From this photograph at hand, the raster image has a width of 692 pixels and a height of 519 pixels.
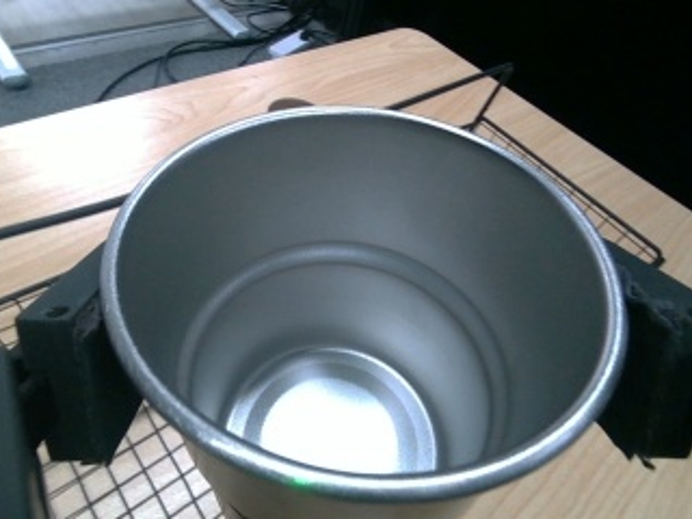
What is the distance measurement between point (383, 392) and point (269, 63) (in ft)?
1.390

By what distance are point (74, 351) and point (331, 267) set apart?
0.064 meters

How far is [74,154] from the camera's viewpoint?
0.335 m

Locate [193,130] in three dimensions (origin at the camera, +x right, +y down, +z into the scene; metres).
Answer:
(-0.125, -0.105, 0.378)

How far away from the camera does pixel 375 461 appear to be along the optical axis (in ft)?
0.361

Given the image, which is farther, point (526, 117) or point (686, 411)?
point (526, 117)

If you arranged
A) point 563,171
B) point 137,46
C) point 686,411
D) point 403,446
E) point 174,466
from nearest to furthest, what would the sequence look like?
1. point 686,411
2. point 403,446
3. point 174,466
4. point 563,171
5. point 137,46

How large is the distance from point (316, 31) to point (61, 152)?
1.685 m

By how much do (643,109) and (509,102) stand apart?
1.479 ft

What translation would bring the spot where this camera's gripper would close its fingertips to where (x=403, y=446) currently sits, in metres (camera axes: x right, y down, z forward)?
(0.014, 0.049, 0.005)

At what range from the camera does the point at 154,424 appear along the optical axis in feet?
0.750

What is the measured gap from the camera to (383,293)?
119mm

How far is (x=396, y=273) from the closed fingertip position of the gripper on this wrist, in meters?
0.017

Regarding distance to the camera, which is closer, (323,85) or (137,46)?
(323,85)

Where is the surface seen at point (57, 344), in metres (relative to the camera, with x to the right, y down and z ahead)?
(-0.041, 0.012, 0.065)

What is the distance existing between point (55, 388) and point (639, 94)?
961mm

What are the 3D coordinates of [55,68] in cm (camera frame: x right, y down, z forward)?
(-99.4, -65.4, 154.5)

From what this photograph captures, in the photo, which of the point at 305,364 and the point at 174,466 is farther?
the point at 174,466

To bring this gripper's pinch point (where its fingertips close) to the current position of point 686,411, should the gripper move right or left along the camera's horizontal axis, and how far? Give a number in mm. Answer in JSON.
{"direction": "right", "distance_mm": 53}

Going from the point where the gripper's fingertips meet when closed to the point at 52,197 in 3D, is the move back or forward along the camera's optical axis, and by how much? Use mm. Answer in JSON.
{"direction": "forward", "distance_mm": 198}

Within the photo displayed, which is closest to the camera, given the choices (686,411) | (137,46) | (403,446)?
(686,411)

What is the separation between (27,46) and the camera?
62.36 inches

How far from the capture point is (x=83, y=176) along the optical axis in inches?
12.75

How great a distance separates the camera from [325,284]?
119 mm

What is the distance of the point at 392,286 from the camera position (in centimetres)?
11.8

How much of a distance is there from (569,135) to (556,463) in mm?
353

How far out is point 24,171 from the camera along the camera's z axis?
31.5 cm
